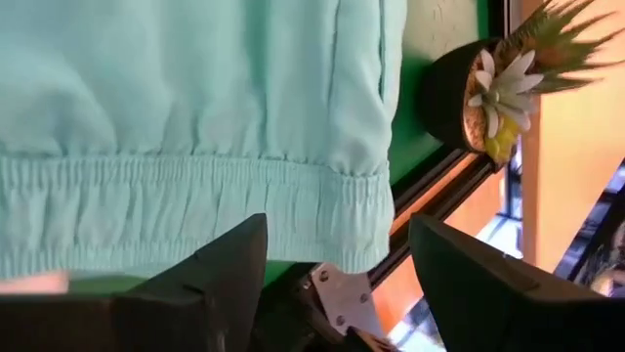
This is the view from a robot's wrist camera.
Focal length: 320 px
How much do the fingers need to go left or right to get in line with the elastic hem at pixel [176, 199]?
9 cm left.

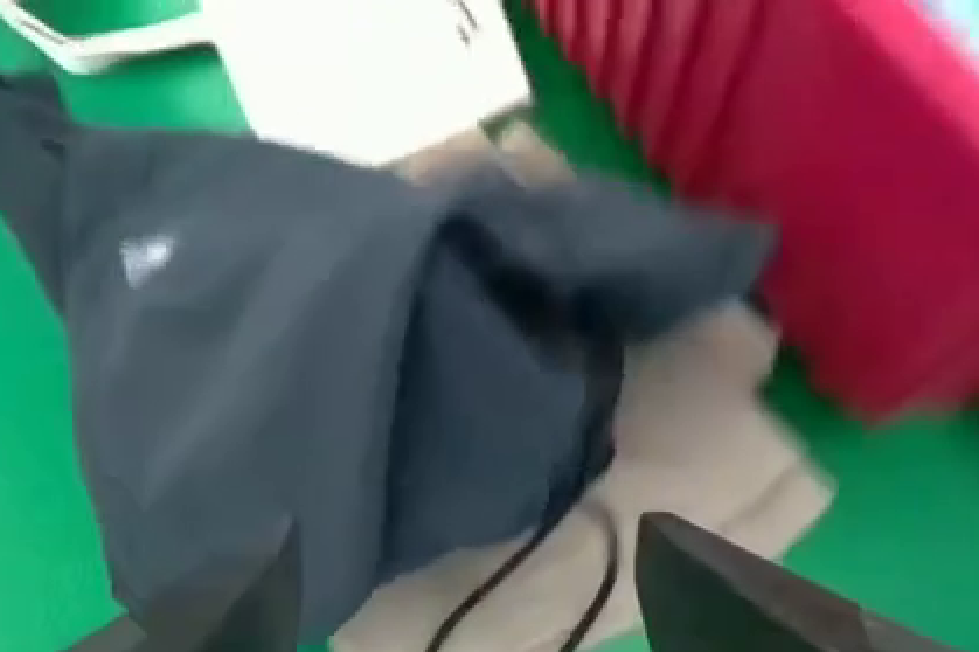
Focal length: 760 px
How much do the fingers need to go left or right to get in line with the thin dark drawstring at pixel [606, 583]?
9 cm right.

